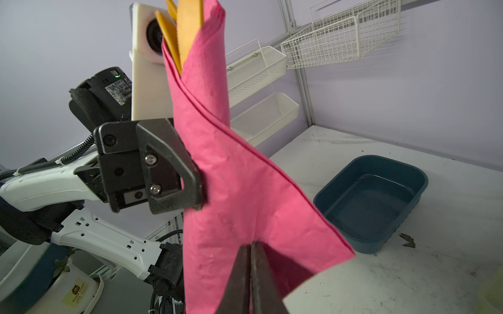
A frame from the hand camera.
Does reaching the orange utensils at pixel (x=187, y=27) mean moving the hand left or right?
Left!

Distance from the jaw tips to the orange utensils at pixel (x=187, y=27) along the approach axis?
Around 2.9 cm forward.

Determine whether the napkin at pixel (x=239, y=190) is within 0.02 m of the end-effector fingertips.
nope

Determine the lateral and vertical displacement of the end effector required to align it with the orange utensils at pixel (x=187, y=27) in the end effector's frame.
Move the gripper 2.5 cm left and 9.8 cm up.

